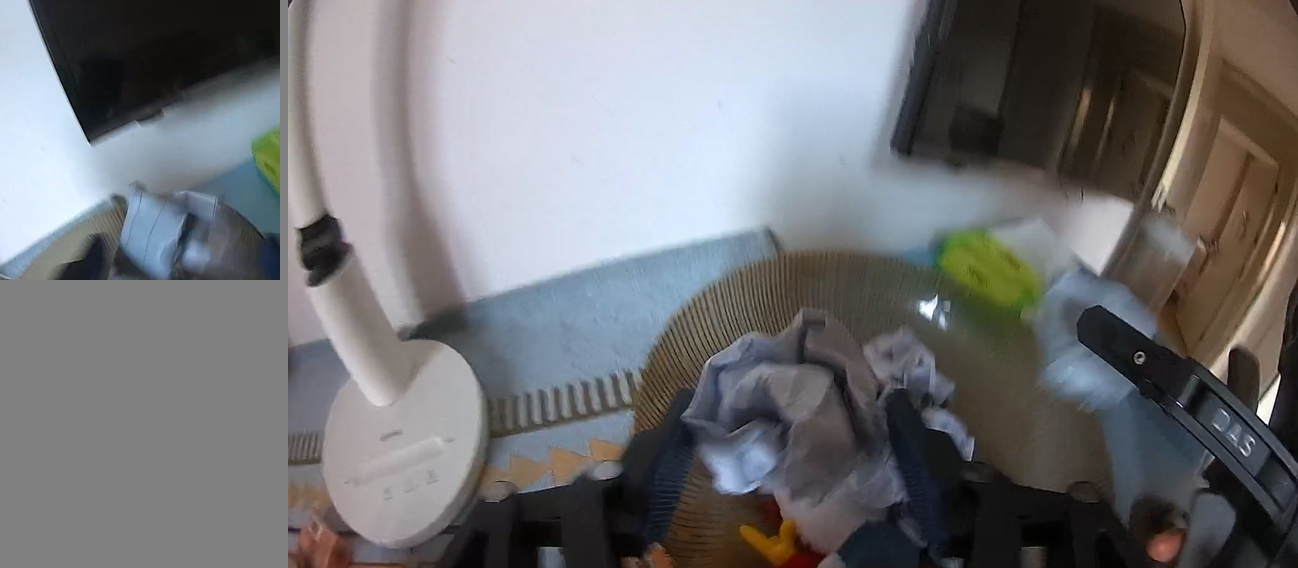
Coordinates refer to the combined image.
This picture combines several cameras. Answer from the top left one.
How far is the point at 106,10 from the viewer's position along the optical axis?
0.215 m

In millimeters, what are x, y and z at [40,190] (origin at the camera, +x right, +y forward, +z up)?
(-144, 353, -68)

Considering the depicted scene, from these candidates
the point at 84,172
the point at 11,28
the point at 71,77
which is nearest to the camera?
the point at 71,77

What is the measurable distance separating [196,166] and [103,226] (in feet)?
0.561

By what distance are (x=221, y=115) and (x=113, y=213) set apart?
8.04 inches

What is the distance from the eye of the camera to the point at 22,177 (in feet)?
1.127

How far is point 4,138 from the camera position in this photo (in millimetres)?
325

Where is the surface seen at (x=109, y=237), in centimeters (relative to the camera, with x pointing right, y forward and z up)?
(-3.5, 27.3, -10.4)

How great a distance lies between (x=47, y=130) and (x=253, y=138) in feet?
0.990

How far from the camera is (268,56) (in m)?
0.245

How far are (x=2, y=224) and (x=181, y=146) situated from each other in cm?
30.0

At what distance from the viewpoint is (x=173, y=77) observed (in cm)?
24.0

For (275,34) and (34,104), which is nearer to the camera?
(275,34)

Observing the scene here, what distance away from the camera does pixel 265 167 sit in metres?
0.303

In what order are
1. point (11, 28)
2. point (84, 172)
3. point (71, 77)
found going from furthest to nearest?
1. point (84, 172)
2. point (11, 28)
3. point (71, 77)

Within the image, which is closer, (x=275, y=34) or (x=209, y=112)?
(x=275, y=34)

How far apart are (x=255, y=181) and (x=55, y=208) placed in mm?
292

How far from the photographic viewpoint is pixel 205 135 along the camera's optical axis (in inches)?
14.53

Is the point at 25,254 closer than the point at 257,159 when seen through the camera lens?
No

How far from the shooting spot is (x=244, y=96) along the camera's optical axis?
360 millimetres

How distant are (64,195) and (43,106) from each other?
0.127 meters

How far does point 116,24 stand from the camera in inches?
8.66

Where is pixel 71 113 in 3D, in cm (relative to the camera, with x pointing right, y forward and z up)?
(-8.9, 33.3, 3.4)
